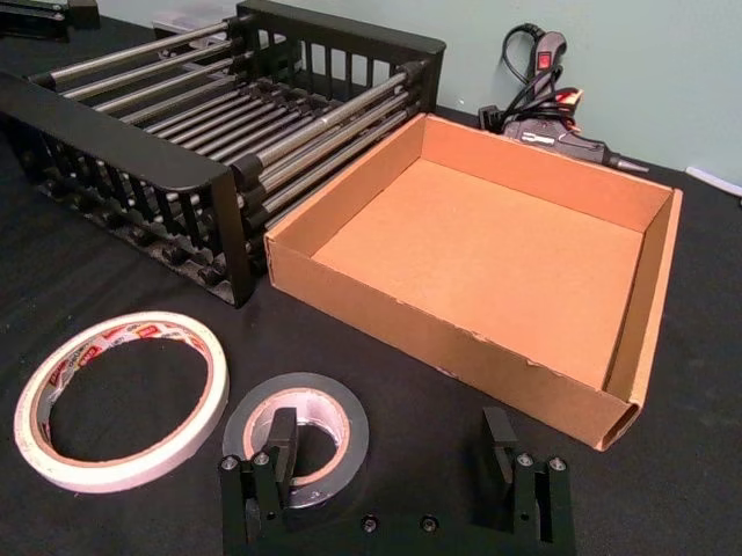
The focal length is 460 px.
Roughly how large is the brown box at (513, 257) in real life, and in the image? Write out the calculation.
Real size ≈ 20.3 cm
Opposite edges: (342, 172), (658, 330)
Size in the image = √((658 − 342)² + (330 − 172)²) = 353 px
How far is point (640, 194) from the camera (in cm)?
32.2
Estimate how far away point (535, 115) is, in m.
0.389
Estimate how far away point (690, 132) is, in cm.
38.3
